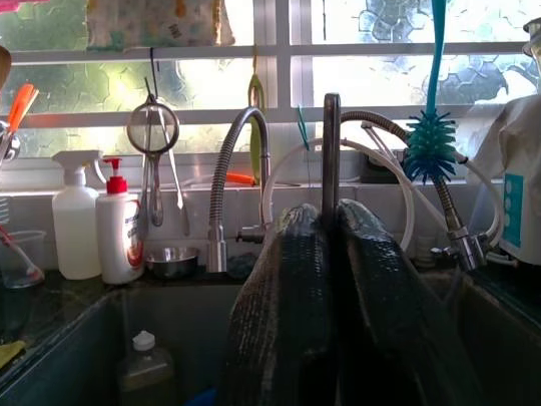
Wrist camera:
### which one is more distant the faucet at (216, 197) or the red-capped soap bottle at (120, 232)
the red-capped soap bottle

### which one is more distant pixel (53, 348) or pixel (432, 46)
pixel (432, 46)

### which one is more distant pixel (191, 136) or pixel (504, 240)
pixel (191, 136)

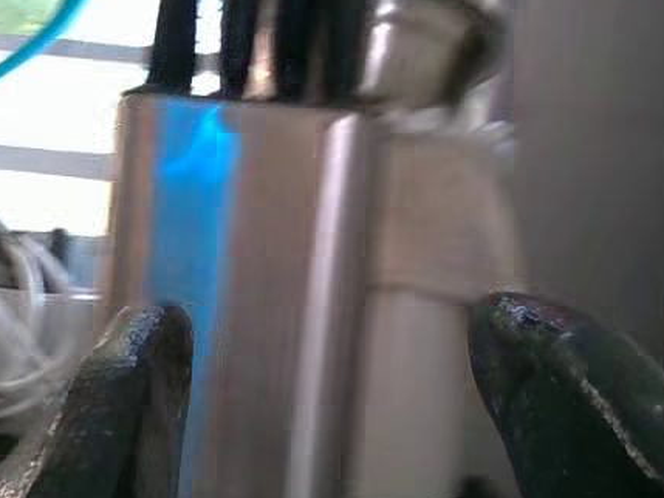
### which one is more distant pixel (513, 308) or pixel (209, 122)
pixel (209, 122)

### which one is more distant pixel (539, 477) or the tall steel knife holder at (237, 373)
the tall steel knife holder at (237, 373)

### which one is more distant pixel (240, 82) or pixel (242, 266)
pixel (240, 82)

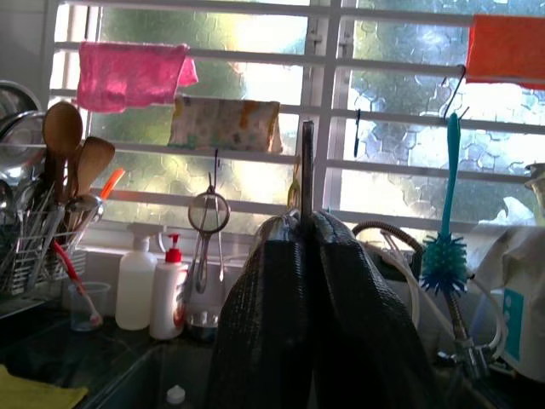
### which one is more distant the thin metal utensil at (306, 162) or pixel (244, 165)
pixel (244, 165)

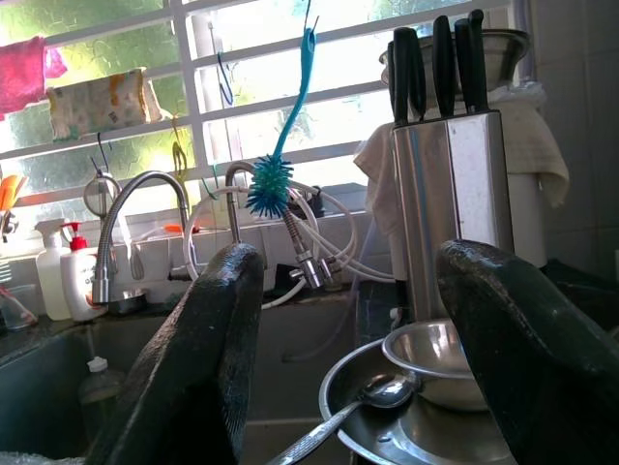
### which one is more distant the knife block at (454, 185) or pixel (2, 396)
pixel (2, 396)

